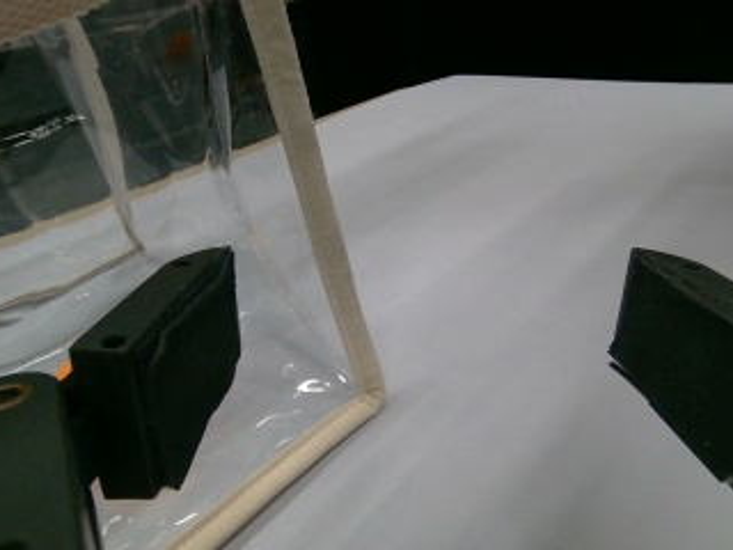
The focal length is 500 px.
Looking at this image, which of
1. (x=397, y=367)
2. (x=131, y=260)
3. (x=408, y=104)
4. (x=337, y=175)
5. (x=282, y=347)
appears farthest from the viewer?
(x=408, y=104)

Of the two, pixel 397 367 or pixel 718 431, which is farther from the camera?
pixel 397 367

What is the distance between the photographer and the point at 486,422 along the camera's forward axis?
0.597 ft

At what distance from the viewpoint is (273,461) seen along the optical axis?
0.574 feet

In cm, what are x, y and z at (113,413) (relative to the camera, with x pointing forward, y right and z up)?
(7.4, -3.6, -2.0)

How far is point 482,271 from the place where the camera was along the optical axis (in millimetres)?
269

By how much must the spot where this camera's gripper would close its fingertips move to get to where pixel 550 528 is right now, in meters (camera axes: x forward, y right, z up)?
(0.034, 0.039, -0.074)

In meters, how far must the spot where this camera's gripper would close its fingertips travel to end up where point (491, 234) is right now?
0.203

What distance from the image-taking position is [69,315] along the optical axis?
290 mm

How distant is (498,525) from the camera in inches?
5.83

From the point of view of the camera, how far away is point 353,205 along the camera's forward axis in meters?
0.369

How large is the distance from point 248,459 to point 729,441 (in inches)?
6.12

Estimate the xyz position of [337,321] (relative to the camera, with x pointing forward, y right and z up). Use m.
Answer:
(0.187, -0.010, -0.018)

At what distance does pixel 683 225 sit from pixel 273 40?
256 mm

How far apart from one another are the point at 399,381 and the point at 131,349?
0.483ft

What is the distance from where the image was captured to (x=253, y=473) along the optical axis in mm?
179

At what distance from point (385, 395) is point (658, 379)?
129mm

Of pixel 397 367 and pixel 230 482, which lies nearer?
pixel 230 482

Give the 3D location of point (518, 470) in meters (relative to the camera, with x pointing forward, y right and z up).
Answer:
(0.163, 0.051, -0.065)

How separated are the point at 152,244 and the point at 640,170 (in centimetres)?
35.6

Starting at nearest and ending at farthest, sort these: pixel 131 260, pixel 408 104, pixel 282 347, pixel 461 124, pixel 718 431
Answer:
1. pixel 718 431
2. pixel 282 347
3. pixel 131 260
4. pixel 461 124
5. pixel 408 104

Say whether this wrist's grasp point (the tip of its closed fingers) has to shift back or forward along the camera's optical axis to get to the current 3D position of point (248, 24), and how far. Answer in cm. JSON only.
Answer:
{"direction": "forward", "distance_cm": 2.3}

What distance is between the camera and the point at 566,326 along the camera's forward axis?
22.0 centimetres

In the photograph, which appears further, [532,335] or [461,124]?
[461,124]

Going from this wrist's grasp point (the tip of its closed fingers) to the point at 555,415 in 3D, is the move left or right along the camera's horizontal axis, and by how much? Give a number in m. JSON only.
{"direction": "right", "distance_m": 0.054}

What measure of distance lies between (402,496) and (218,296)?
0.337 feet

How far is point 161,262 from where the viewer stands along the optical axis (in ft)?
1.095
